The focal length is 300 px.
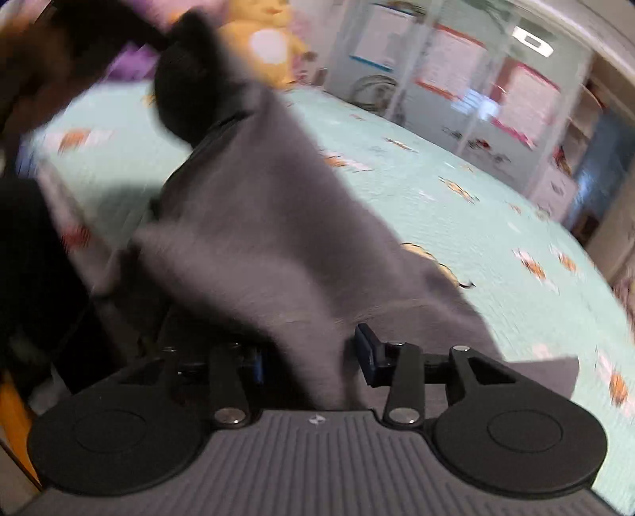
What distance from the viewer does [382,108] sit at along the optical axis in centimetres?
230.5

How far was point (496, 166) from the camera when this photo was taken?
2022mm

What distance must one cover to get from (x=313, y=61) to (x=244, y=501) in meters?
2.693

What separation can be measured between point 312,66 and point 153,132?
2132 millimetres

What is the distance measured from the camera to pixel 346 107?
1421mm

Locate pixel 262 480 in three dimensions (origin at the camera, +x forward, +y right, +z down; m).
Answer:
(0.040, -0.010, 0.038)

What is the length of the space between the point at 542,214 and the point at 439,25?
1.779m

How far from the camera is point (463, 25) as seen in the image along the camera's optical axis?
5.366 feet

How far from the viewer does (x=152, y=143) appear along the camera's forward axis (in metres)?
0.391

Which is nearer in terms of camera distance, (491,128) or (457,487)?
(457,487)

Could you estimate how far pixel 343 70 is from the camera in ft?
7.485

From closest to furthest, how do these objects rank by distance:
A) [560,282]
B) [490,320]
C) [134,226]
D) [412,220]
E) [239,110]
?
[239,110]
[134,226]
[490,320]
[412,220]
[560,282]

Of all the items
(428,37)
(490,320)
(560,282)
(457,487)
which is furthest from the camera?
(428,37)

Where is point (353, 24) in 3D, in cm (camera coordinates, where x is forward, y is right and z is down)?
(203.3, 31.1, -212.2)

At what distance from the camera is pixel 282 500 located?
0.117 feet

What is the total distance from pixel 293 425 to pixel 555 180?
2.669 m

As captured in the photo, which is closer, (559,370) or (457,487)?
(457,487)

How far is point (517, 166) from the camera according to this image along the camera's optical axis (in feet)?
6.318

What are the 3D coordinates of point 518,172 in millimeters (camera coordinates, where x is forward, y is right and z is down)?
(1939, 1618, -707)

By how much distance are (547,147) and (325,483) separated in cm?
265.0

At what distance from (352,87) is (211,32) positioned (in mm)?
2633

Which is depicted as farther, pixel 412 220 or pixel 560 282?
pixel 560 282

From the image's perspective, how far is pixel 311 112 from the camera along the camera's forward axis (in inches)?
38.25
